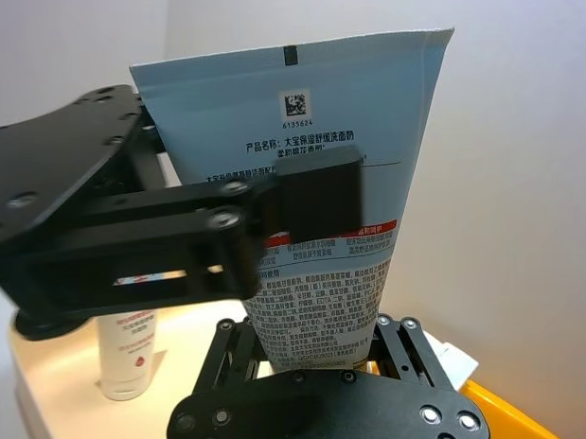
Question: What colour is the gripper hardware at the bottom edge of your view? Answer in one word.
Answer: Black

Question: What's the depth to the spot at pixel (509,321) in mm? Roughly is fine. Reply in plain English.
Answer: The camera is 364 mm from the spot at pixel (509,321).

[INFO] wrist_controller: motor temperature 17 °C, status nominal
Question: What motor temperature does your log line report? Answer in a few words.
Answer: 17 °C

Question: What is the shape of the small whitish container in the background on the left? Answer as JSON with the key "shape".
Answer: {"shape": "cylindrical"}

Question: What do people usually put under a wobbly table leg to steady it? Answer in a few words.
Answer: a folded piece of paper or card

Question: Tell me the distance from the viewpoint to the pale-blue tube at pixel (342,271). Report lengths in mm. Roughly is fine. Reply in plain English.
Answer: Roughly 118 mm.

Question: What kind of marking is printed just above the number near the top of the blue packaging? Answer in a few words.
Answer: a black-and-white square code

